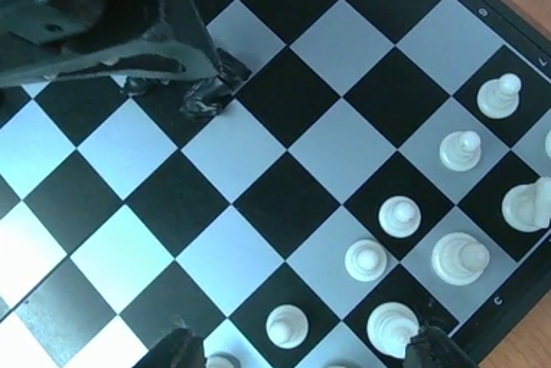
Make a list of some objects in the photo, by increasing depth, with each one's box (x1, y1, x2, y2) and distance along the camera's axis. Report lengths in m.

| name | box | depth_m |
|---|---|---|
| white chess piece | [431, 232, 490, 286] | 0.207 |
| white chess piece | [366, 302, 420, 359] | 0.208 |
| white chess piece | [265, 305, 309, 349] | 0.211 |
| white chess piece | [345, 240, 389, 283] | 0.214 |
| white chess piece | [378, 196, 421, 238] | 0.216 |
| white chess piece | [440, 130, 482, 172] | 0.216 |
| white chess piece | [477, 74, 522, 120] | 0.219 |

